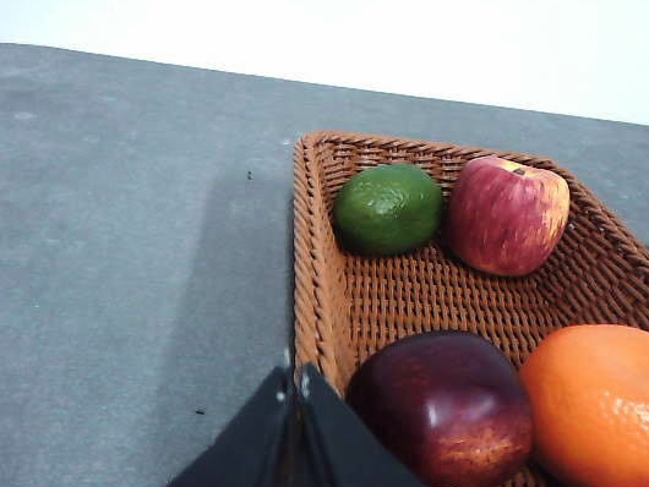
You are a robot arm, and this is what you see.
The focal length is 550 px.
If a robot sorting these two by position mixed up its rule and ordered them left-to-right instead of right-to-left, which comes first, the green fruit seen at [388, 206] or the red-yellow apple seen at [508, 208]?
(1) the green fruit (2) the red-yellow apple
(1) the green fruit
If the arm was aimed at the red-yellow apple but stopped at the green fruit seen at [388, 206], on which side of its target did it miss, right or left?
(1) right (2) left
(2) left
